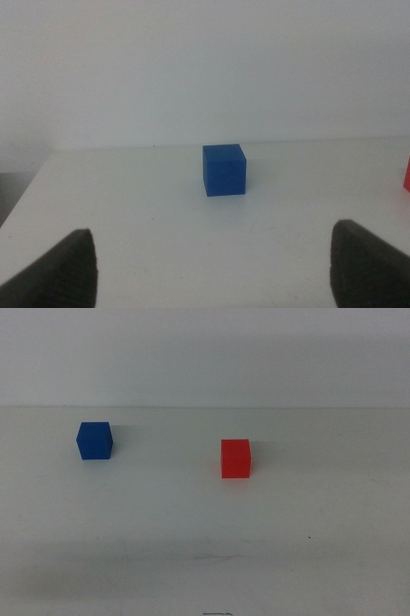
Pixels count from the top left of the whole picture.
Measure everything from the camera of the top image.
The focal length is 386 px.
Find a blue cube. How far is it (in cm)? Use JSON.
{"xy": [224, 170], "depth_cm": 48.8}
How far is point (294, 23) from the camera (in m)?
0.59
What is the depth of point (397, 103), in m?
0.65
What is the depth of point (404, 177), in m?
0.54
